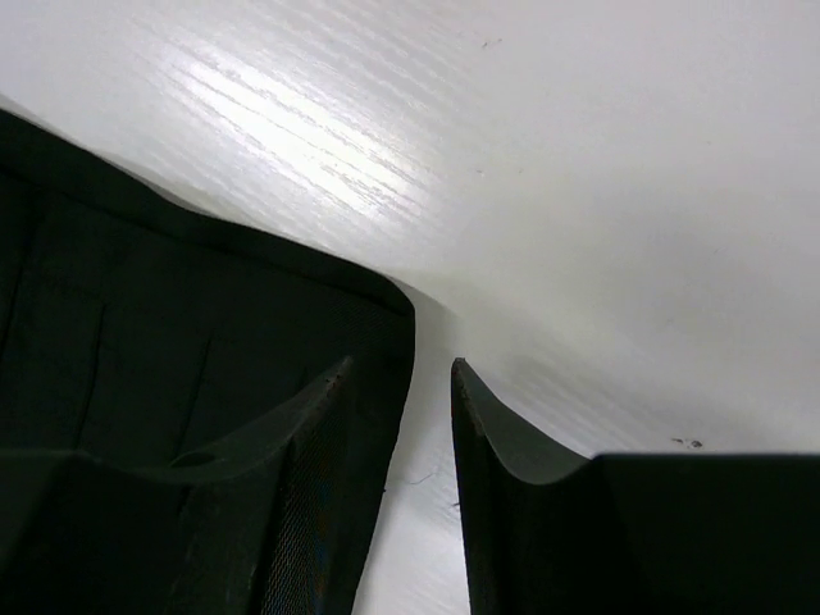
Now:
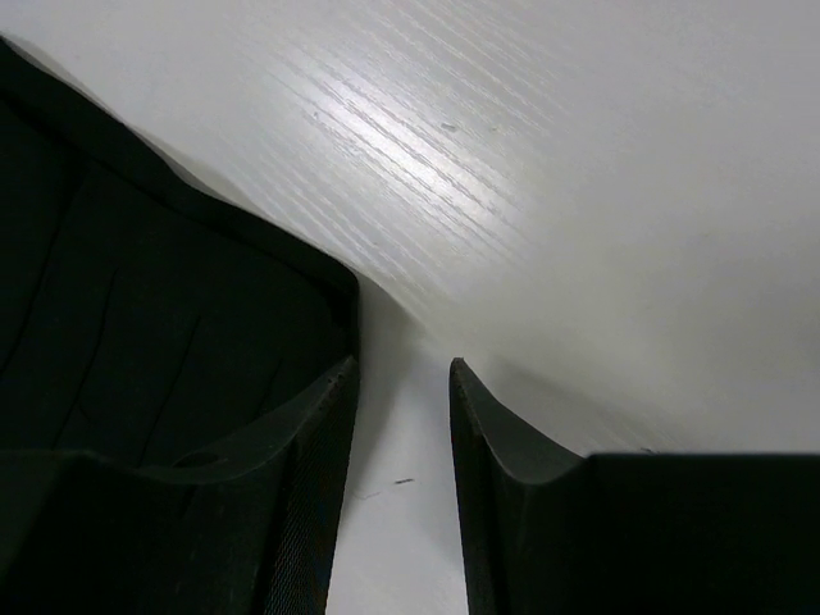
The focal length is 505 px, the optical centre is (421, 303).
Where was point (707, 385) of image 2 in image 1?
[724, 379]
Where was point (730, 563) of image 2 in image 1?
on the gripper
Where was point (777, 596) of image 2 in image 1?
on the gripper
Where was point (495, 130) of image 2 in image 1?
[521, 172]
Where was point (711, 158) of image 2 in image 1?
[714, 188]
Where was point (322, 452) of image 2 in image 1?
on the gripper
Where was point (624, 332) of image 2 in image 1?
[652, 343]
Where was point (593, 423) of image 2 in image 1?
[631, 425]
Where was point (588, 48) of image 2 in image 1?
[601, 94]
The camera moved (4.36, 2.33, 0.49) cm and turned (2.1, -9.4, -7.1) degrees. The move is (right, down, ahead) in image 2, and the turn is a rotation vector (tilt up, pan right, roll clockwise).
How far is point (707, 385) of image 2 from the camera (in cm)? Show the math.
In image 1: (724, 379)
Lens distortion: small
Without the rotation = (724, 379) rotated by (-2.1, 9.4, 7.1) degrees = (838, 456)
Disparity in x = 838 - 707 = 131 px
Pixels from centre = 838 - 421 = 417 px
Depth = (focal length · move right - pixels from centre · move ahead) / disparity = (505 · 4.36 - 417 · 0.49) / 131 = (2201.8 - 204.33) / 131 = 1997.47 / 131 = 15.2 cm
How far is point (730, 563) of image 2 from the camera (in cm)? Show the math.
In image 1: it moves with the camera, so can't triangulate
Estimated depth ≈ 3.0 cm
